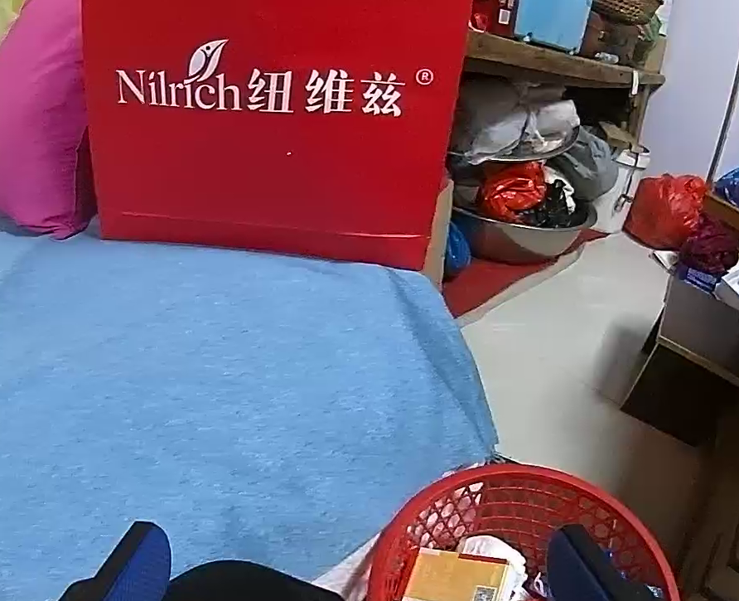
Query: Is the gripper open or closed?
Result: The gripper is open.
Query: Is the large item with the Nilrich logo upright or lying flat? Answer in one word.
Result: Upright
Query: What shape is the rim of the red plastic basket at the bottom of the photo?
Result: Round
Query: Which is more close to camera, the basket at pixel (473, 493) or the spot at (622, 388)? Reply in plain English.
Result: That would be the basket at pixel (473, 493).
